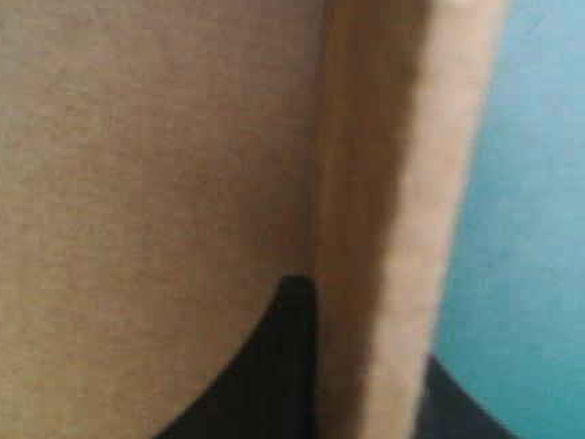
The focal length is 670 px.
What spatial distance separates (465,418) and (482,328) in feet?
0.521

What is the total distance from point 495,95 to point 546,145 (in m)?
0.024

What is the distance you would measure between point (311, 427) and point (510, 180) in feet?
0.493

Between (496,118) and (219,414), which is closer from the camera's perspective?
(219,414)

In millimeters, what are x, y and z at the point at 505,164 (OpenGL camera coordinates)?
(70, 18, -216)

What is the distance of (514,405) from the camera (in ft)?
0.765

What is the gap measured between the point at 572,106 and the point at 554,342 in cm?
8.0

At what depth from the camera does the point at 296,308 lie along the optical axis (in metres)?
0.106

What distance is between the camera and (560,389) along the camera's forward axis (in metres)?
0.231

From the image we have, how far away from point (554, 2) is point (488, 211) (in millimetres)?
70

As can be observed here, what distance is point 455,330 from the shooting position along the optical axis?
231 mm

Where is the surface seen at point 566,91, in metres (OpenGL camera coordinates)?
(0.088, 0.041, -0.208)

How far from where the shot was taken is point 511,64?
20.7 cm

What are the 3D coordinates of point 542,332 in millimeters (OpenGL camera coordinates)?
(84, -38, -227)

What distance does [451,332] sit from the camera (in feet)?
0.758

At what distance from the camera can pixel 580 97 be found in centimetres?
20.8

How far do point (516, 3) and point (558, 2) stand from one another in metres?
0.013

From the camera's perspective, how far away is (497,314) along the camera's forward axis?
0.228 meters

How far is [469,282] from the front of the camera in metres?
0.227

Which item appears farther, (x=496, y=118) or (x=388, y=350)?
(x=496, y=118)
